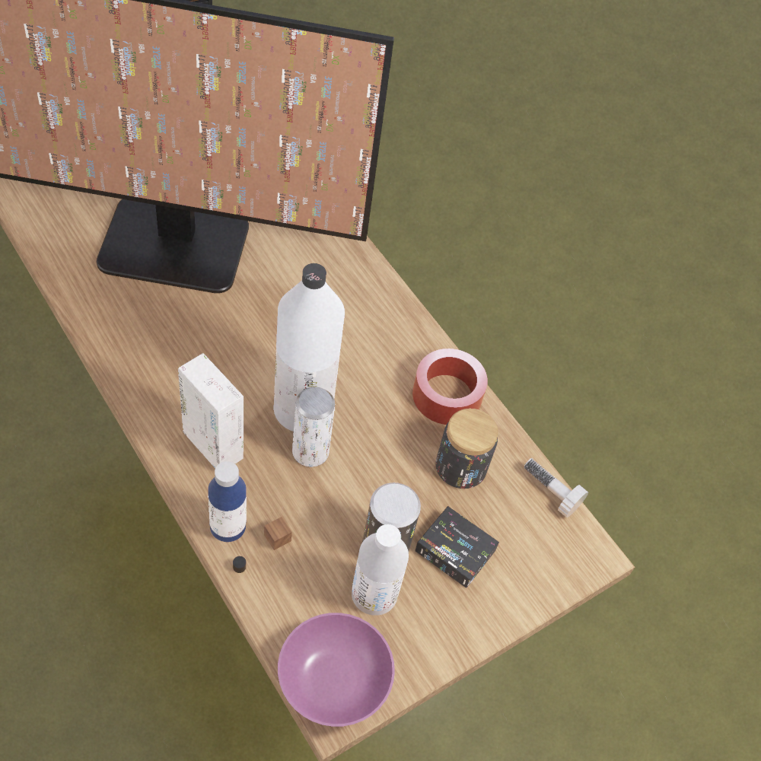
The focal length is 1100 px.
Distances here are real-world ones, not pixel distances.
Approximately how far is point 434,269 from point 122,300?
4.121 feet

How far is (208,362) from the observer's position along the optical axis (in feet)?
4.818

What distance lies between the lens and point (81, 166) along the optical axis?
5.464ft

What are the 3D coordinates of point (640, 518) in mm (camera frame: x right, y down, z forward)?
(585, 311, 2474)

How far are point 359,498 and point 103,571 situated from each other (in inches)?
36.35

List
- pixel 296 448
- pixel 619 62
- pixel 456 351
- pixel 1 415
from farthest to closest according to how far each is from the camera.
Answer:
1. pixel 619 62
2. pixel 1 415
3. pixel 456 351
4. pixel 296 448

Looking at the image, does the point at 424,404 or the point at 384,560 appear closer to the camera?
the point at 384,560

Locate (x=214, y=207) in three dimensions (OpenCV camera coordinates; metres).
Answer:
(-0.257, -0.267, 1.698)

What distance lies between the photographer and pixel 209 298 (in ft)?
5.694

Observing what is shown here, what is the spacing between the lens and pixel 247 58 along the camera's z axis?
145.8 centimetres

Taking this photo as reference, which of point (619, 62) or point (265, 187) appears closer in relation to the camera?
point (265, 187)

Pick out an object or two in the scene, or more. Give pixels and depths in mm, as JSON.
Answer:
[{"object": "cube", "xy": [278, 533], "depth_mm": 1484}, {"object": "box", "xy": [211, 411], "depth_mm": 1444}]

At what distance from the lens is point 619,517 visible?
8.103ft

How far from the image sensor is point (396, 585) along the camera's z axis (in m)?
1.401

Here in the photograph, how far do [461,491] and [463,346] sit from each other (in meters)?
1.148

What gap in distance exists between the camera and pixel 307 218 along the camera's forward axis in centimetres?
168.9

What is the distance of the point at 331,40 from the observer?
1416 mm

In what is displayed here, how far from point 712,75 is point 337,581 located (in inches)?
99.36
